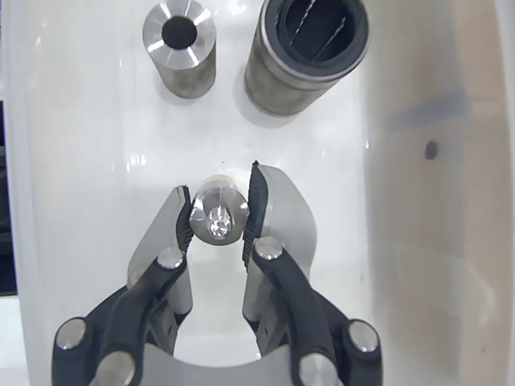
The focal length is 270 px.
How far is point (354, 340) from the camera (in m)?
0.068
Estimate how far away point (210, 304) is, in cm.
19.4
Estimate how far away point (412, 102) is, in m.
0.148
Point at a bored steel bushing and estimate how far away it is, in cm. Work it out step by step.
Pixel: (179, 48)
Edges: (145, 48), (215, 48)
Span in pixels = 215 - 145 = 70 px
Real span: about 3.6 cm
Depth = focal length * real span / span in pixels = 270 * 3.6 / 70 = 13.9 cm
